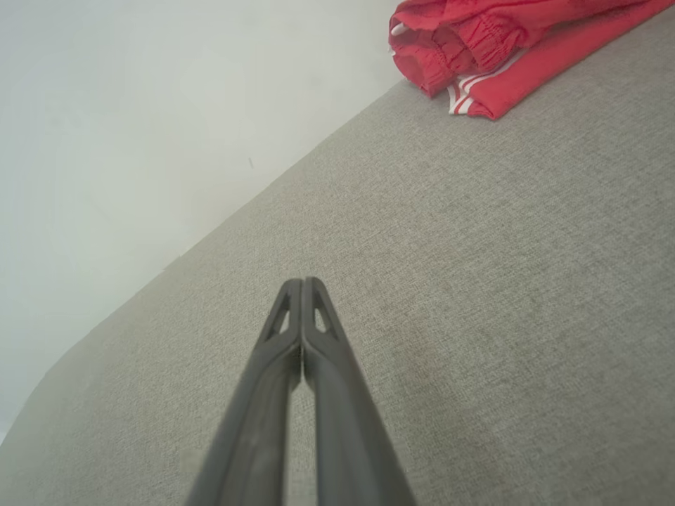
Tell me the distance between the camera and the point at 663,436. I need it in m.
0.106 metres
Tell me the distance between the camera and the point at 478,228. I need it in m.
0.193 metres
Tell me the distance between the camera and the point at 305,445. I need it in m.
0.168 metres
